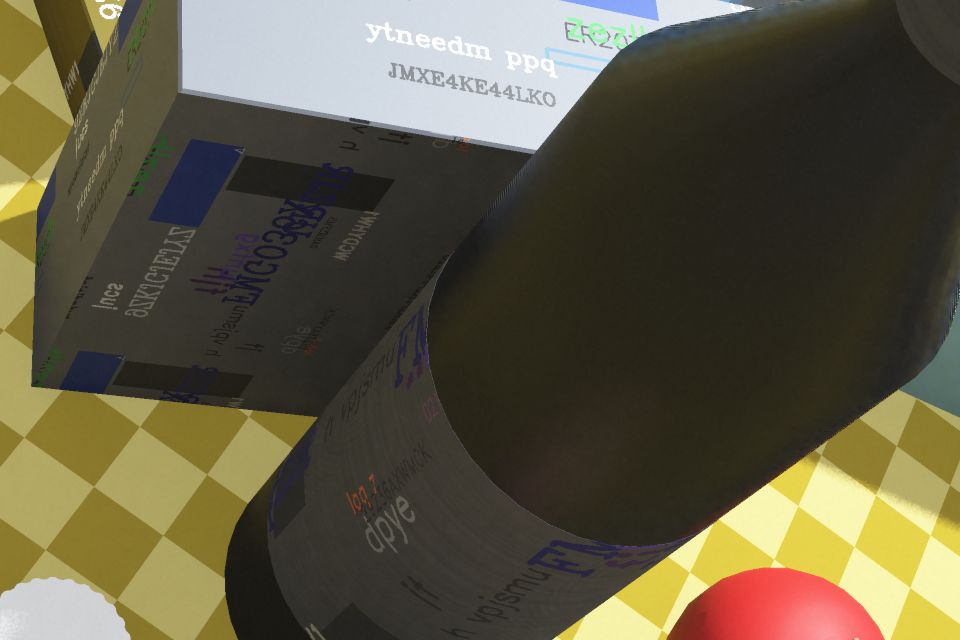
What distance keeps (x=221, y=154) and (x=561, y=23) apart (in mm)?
96

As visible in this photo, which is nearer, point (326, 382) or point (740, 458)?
point (740, 458)

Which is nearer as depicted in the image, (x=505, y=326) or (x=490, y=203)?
(x=505, y=326)

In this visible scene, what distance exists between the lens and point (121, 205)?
459 millimetres

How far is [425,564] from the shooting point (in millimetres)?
444

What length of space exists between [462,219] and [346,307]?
2.14 inches

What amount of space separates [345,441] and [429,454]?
4.5cm

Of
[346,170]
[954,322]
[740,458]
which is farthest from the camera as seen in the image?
[954,322]

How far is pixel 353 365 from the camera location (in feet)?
1.796

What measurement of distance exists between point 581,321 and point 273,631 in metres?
0.191

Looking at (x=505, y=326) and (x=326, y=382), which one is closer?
(x=505, y=326)

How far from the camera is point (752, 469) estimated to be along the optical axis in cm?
38.2

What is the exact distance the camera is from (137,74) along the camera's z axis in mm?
460

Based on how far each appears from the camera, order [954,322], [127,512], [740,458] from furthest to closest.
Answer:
1. [954,322]
2. [127,512]
3. [740,458]

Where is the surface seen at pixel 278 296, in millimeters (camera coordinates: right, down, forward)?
(-55, -6, 506)

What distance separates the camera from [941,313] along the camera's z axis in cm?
36.0

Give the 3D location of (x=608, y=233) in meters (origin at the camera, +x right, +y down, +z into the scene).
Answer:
(0.024, -0.016, 0.349)

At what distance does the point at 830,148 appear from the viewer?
1.073ft

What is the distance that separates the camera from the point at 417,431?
0.423 m

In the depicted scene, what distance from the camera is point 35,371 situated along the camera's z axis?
539 mm

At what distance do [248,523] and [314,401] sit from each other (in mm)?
52

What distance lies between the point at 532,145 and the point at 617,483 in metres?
0.101

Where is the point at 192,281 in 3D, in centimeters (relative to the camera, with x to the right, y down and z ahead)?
(-7.7, -1.0, 49.5)
